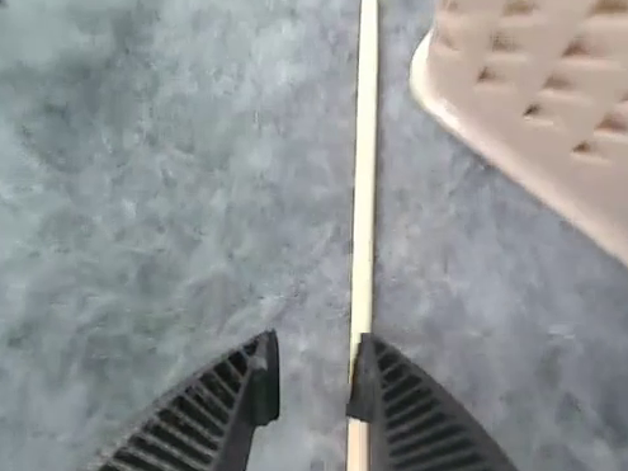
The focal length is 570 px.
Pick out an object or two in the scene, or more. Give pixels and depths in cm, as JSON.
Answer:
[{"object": "basket", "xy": [576, 98], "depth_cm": 13.2}]

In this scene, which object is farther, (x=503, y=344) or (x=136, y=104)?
(x=136, y=104)

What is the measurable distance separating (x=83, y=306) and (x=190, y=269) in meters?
0.035

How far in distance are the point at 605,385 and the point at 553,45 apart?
3.82 inches

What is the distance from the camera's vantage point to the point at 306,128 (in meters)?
0.186

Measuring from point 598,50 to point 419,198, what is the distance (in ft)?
0.236

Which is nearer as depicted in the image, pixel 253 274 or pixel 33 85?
pixel 253 274

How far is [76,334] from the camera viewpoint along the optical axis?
0.572 ft

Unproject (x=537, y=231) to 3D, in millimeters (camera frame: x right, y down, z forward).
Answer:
(68, -1, 174)

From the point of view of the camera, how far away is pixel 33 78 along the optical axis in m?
0.197

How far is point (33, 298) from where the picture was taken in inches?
7.00

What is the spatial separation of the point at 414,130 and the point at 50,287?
0.124 m

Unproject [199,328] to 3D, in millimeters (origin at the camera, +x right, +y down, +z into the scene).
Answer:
(-35, 28, 173)

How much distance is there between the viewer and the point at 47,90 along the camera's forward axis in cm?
19.5

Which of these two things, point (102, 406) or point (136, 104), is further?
point (136, 104)

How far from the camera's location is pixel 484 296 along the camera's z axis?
0.170m

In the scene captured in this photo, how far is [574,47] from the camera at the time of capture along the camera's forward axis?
12.0cm

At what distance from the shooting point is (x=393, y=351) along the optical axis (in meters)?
0.124
